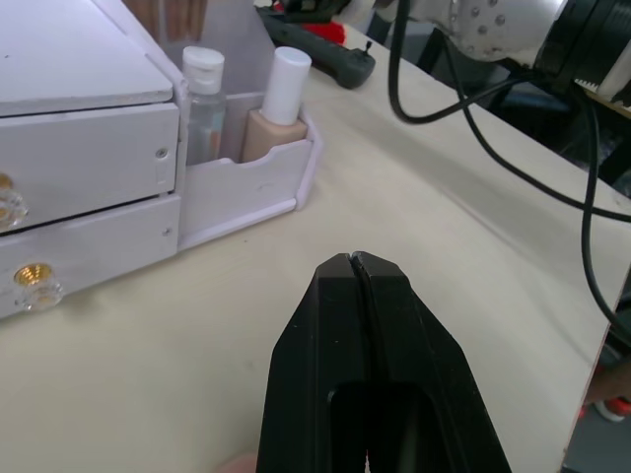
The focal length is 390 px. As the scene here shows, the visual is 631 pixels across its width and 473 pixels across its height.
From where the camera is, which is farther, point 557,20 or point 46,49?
point 557,20

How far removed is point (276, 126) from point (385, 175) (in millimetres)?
172

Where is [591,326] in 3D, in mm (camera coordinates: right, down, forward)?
(237, 80, 327)

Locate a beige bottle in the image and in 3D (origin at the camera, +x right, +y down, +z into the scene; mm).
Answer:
(275, 110), at (-27, -83, 260)

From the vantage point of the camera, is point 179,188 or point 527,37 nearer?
point 179,188

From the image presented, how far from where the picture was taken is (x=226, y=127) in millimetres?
258

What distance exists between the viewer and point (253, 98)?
0.861 feet

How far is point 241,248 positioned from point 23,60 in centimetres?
16.1

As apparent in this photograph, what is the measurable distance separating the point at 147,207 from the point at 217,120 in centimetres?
7.4

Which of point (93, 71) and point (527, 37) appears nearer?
point (93, 71)

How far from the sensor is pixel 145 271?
0.239m

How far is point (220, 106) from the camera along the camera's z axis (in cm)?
23.7

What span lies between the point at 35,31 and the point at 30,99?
5.8 cm

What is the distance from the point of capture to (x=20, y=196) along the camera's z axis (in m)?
0.152

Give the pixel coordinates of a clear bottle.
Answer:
[203, 96]

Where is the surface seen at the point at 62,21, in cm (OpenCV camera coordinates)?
(-12.1, -10.2, 18.4)

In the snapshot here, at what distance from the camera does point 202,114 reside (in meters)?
0.232

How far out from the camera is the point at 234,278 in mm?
257

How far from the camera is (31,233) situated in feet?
0.545
